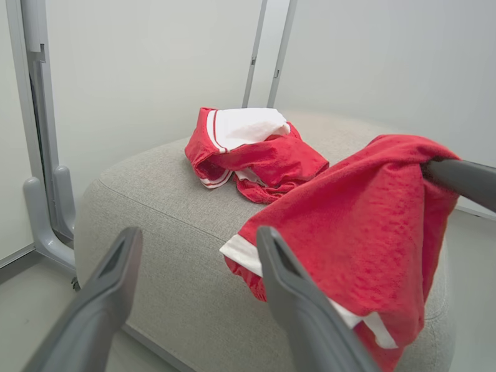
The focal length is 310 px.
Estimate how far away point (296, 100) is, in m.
1.42
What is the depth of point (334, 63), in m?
1.26
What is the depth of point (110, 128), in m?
0.82
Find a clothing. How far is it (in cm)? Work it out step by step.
Location: (247, 144)
Opposite edges: (244, 195), (271, 108)
Size in the image = √((271 - 244)² + (195 - 108)²) = 91 px
True size ≈ 13.1 cm
Depth = focal length · true size / size in the image = 310 · 13.1 / 91 = 44.6 cm
